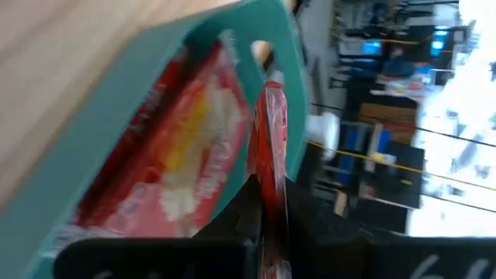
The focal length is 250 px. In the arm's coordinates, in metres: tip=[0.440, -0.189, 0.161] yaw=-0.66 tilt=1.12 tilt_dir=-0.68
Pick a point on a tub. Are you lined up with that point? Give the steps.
Tub: pixel (116, 101)
Going straight down, the gripper lands at: (70, 133)
Gap right in the picture ≈ 0.009 m
Gap up in the picture ≈ 0.024 m
Picture right, in the arm's axes = (cos(yaw), sin(yaw)) = (cos(-0.66), sin(-0.66)) = (0.790, -0.613)
Picture up, in the arm's axes = (-sin(yaw), cos(yaw)) = (0.613, 0.790)
Move = gap right * picture right + gap up * picture up = 0.009 * (0.790, -0.613) + 0.024 * (0.613, 0.790) = (0.022, 0.013) m
Target = tip + move = (0.440, -0.189) + (0.022, 0.013) = (0.462, -0.176) m
Distance to move = sqrt(0.022^2 + 0.013^2) = 0.026 m
Lined up (within 0.02 m)? 0.026 >= 0.02, so no
